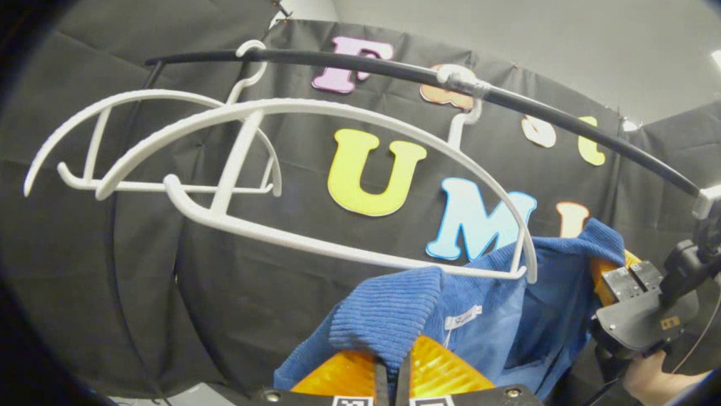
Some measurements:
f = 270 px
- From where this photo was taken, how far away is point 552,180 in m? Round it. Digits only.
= 0.83
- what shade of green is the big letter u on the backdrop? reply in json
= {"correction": "the big letter u isn't green", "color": "yellow"}
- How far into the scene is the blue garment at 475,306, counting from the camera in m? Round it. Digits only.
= 0.17
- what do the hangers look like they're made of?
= they look like they're made of white plastic.
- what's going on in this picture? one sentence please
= grippers with orange fingers are holding a blue garment up near white hangers on a dark rail, with colorful letters on a black backdrop behind.
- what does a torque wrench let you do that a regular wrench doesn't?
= it lets you tighten a bolt to a specific torque so you don't over- or under-tighten it.
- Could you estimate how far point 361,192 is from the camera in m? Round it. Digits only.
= 0.90
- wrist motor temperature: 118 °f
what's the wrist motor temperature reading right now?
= the wrist motor is reading 118 °f.
